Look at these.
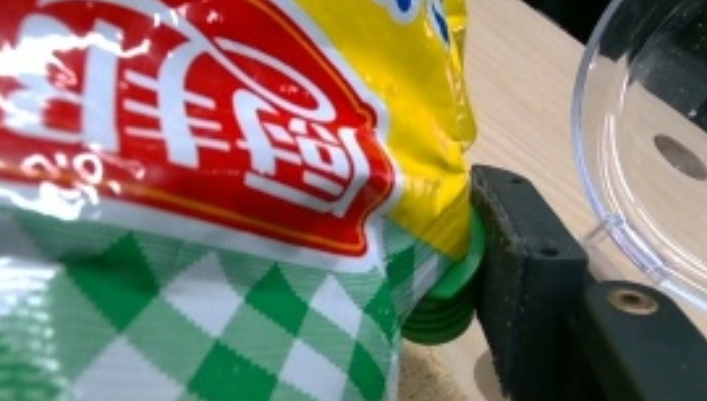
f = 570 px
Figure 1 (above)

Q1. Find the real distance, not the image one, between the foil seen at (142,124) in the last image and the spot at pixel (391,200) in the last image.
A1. 1.2 in.

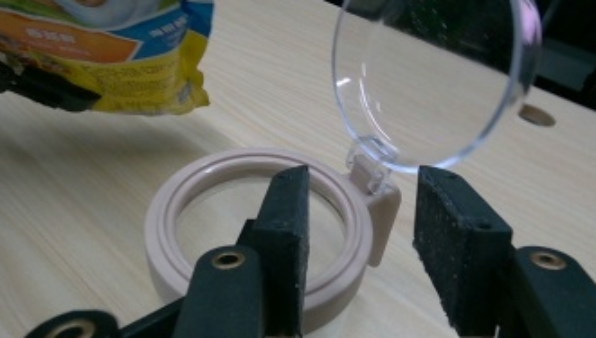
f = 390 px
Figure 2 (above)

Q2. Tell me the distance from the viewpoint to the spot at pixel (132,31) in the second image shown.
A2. 7.1 in.

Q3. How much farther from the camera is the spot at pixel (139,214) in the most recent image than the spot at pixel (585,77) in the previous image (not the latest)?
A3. 5.2 in.

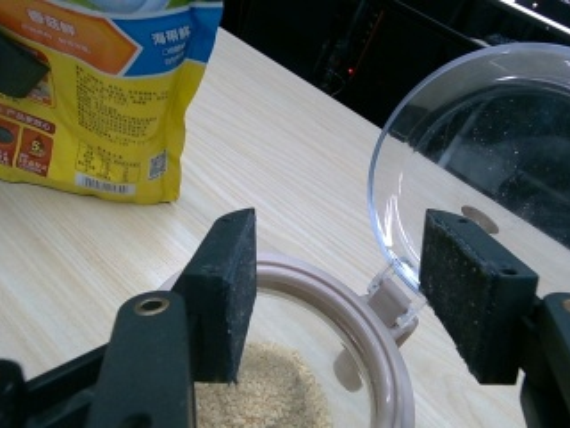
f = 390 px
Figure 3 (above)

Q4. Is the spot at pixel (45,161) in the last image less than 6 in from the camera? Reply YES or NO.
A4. NO.

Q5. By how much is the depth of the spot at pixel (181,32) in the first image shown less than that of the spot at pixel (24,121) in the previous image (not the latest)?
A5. 10.1 in.

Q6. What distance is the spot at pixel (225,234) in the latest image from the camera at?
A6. 3.5 in.

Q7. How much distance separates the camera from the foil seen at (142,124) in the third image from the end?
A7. 2.0 in.

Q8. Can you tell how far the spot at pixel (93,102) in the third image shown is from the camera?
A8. 8.4 in.

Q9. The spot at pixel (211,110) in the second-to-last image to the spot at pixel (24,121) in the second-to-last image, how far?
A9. 5.5 in.

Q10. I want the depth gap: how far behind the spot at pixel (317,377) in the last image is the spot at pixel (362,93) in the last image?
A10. 75.6 in.

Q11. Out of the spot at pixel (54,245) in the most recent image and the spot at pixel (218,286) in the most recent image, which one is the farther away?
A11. The spot at pixel (54,245) in the most recent image.

